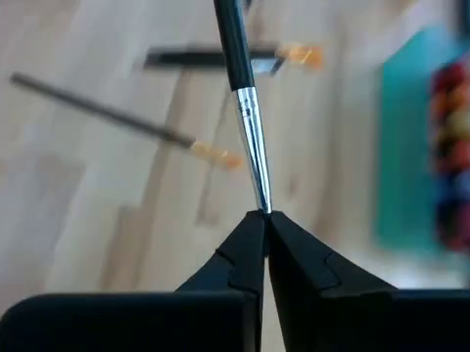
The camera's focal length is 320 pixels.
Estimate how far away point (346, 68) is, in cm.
36.5
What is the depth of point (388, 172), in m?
0.332
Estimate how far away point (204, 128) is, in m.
0.266
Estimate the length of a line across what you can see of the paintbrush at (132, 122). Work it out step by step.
Real size ≈ 17.5 cm
Opposite edges: (13, 74), (240, 165)
Apparent size = √((240 - 13)² + (165 - 74)²) = 245 px
